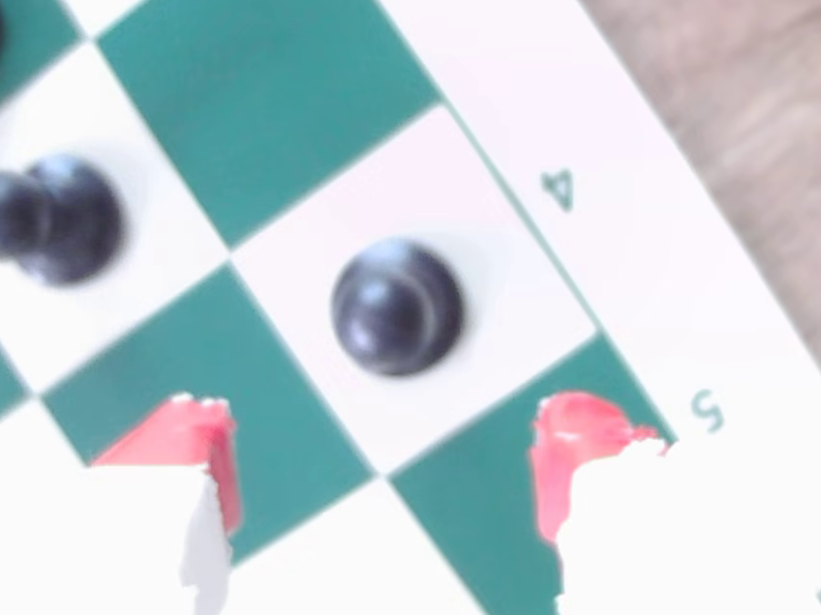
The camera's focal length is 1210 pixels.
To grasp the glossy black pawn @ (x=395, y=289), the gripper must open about 1.8 centimeters.
